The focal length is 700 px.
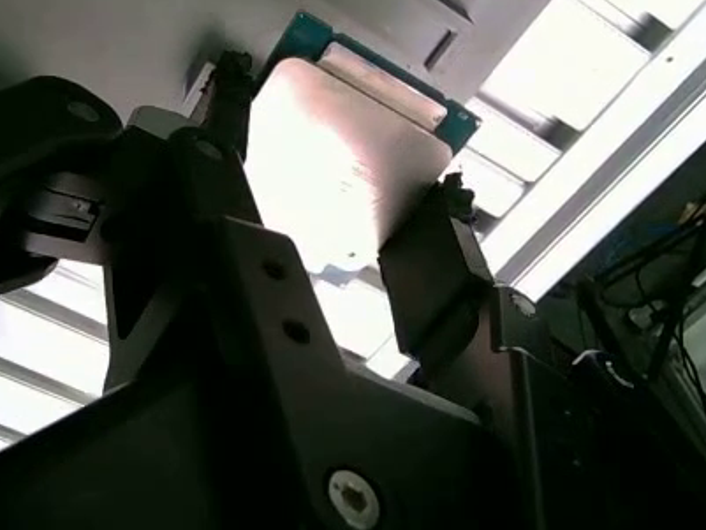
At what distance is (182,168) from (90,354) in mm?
205

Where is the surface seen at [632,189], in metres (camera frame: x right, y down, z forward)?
(0.094, -0.026, 0.246)

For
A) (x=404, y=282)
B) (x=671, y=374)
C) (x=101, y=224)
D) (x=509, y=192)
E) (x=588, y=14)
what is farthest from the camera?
(x=671, y=374)

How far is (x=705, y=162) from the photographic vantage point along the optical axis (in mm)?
1219

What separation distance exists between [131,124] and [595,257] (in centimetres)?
128.9

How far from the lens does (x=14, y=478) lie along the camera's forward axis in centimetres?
5.7

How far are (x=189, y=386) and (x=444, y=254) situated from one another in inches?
2.95

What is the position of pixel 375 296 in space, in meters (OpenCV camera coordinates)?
(0.008, 0.012, 0.270)

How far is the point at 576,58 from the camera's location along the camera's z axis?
0.216 meters

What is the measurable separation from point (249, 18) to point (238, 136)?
8.9 cm

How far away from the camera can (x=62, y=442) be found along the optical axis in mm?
62

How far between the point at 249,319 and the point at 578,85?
7.00 inches

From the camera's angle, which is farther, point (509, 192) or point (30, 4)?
point (509, 192)

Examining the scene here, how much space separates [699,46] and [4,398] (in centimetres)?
29.3

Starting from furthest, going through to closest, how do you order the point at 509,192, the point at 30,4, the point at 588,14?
the point at 509,192
the point at 588,14
the point at 30,4

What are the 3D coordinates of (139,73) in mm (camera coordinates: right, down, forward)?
(-64, -57, 200)

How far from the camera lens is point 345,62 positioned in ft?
0.435

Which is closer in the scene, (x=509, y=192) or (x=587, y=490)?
(x=587, y=490)

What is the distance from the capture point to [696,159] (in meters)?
1.213

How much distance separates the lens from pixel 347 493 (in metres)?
0.066

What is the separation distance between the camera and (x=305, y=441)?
6.7cm

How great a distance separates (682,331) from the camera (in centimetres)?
126.2
